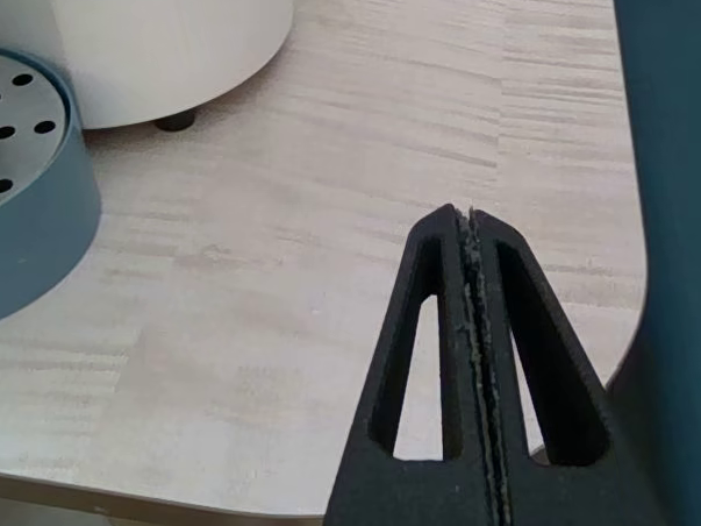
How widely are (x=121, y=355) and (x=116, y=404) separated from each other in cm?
2.1

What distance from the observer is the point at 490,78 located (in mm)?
413

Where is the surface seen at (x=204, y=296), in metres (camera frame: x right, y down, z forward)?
(-0.059, 0.013, 0.304)

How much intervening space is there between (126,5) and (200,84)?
53 millimetres

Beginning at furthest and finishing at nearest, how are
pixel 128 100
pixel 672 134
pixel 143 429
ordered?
pixel 672 134 → pixel 128 100 → pixel 143 429

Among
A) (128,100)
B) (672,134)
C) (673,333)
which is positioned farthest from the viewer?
(672,134)

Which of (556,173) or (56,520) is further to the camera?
(56,520)

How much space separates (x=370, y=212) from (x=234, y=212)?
6.0cm

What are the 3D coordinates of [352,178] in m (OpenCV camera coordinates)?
(0.001, -0.040, 0.354)

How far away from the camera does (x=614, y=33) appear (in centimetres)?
45.5

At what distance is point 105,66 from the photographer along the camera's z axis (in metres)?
0.325

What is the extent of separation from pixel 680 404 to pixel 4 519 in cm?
92.8

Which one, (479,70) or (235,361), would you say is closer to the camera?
(235,361)

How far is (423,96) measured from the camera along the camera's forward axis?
399 millimetres

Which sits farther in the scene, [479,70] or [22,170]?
[479,70]

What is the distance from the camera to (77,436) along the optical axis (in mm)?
262

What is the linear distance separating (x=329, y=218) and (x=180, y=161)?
7.9 centimetres

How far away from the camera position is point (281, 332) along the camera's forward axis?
0.962ft

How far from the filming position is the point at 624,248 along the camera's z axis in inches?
13.07

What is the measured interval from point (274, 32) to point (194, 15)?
0.060 metres

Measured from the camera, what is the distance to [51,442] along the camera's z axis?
0.854ft

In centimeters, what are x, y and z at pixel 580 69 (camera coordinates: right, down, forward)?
(13.2, -11.1, 42.4)

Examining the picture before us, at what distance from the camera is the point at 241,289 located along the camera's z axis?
1.009 feet
